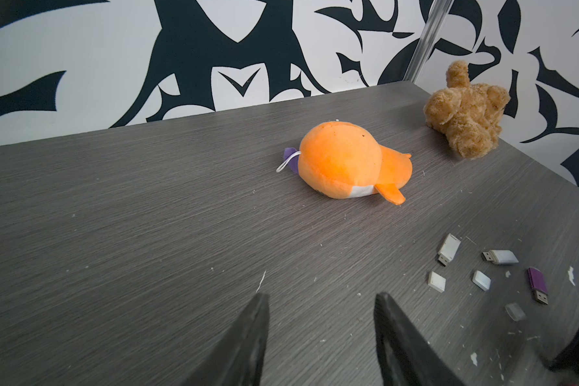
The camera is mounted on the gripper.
I need to know whether the purple drive seen at (537,286) is less than 80 centimeters from the hand's fingertips.
1. Yes
2. No

1.

